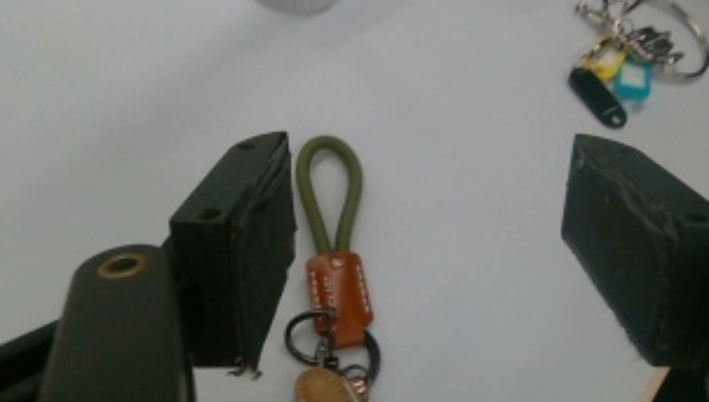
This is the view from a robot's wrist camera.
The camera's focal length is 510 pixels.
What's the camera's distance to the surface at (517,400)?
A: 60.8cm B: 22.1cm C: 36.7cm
B
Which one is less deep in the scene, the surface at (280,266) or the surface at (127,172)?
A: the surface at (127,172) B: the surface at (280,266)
B
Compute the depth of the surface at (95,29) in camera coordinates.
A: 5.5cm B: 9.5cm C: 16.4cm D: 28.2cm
D
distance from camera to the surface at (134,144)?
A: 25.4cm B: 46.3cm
A
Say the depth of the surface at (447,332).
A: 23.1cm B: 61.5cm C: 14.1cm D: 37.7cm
A
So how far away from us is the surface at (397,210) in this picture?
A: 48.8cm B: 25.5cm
B
